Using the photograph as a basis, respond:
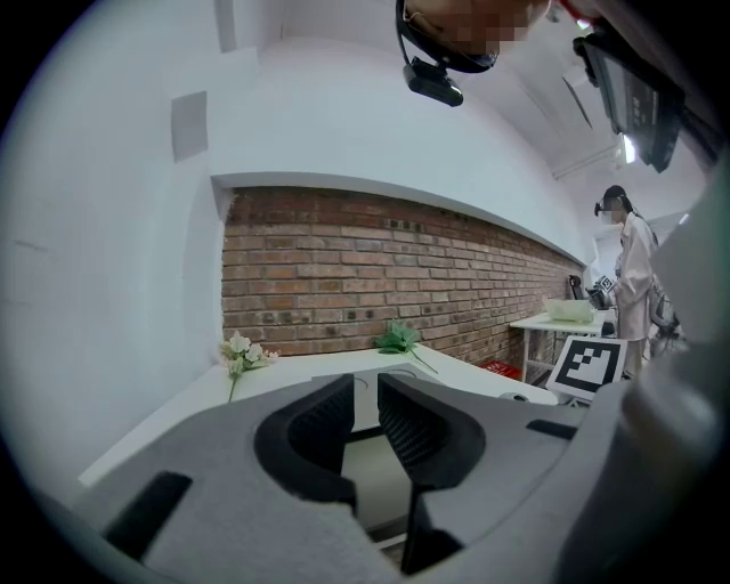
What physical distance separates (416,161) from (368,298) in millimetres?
670

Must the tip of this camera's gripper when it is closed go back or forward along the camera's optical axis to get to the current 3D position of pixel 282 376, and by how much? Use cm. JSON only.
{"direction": "forward", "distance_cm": 32.0}

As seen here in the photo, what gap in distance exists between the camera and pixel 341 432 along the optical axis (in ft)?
0.276

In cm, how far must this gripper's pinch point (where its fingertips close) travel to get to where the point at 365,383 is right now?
24.3

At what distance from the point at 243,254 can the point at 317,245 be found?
0.975ft

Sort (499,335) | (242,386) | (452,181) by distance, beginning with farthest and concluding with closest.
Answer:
1. (499,335)
2. (452,181)
3. (242,386)

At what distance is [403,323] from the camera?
75.8 centimetres

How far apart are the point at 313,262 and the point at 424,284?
0.523 metres

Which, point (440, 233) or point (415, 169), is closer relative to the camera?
point (415, 169)

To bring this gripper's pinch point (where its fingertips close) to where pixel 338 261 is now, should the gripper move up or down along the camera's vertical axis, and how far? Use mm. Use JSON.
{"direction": "up", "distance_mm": 173}

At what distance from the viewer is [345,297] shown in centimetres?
68.9

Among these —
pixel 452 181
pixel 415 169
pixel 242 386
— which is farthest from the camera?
pixel 452 181

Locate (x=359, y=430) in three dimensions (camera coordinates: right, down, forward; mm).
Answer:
(-8, 187, 192)

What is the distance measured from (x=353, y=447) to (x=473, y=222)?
123.7 cm

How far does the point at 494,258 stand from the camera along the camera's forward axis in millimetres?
999

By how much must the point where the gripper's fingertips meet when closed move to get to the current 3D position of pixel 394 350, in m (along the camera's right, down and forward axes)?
(0.098, 0.172, 0.512)

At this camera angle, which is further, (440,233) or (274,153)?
(440,233)

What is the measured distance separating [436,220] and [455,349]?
71.0 centimetres

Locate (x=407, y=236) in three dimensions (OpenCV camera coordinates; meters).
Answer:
(0.203, -0.263, 0.798)

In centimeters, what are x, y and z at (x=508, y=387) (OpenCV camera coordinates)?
(33.1, 22.5, 30.0)

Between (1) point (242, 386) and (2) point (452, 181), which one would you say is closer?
(1) point (242, 386)

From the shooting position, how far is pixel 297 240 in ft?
2.121

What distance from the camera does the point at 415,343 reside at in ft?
2.427

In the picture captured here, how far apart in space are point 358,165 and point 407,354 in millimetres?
747

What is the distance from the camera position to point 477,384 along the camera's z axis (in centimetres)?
34.2

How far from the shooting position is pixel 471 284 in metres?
0.908

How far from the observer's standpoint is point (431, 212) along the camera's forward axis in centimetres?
85.5
